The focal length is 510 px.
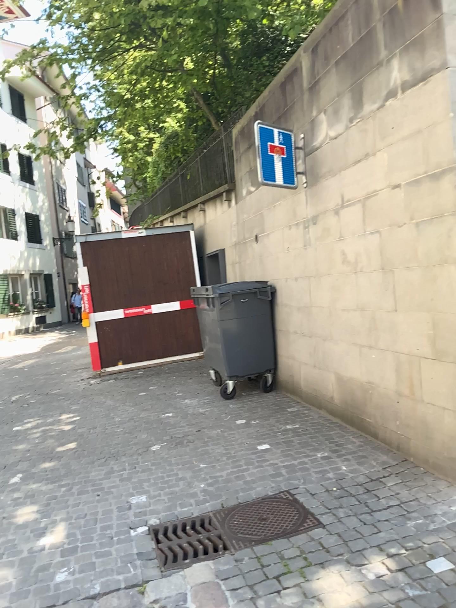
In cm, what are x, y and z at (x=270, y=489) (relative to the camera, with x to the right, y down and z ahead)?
(27, 123, 332)

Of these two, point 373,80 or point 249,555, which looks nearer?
point 249,555

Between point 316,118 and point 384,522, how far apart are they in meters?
3.41

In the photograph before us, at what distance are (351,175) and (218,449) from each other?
8.06 feet

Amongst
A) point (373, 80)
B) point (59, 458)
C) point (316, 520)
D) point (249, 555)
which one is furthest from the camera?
point (59, 458)

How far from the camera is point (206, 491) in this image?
3406 millimetres

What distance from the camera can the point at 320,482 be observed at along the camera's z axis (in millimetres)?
3328

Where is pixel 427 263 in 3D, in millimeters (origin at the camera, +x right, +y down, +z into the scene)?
(1246, -242, 3176)

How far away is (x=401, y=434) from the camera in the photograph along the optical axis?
3564 mm

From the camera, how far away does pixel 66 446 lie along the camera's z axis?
4582 mm

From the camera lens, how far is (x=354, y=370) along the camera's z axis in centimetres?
422

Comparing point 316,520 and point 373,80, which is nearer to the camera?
point 316,520

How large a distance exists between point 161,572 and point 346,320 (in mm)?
2495

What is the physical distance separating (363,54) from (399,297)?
1.81 meters

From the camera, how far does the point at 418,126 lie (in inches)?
125

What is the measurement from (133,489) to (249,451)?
3.18 ft

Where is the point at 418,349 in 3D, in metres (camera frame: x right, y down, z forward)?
(1.24, 0.31, 3.33)

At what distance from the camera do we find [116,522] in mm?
3107

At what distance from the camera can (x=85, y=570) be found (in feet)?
8.58

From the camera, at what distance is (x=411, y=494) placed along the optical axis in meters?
3.02

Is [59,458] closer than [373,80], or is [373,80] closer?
[373,80]

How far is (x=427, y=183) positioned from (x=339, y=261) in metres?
1.29

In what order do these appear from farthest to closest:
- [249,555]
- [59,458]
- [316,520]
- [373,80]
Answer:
1. [59,458]
2. [373,80]
3. [316,520]
4. [249,555]
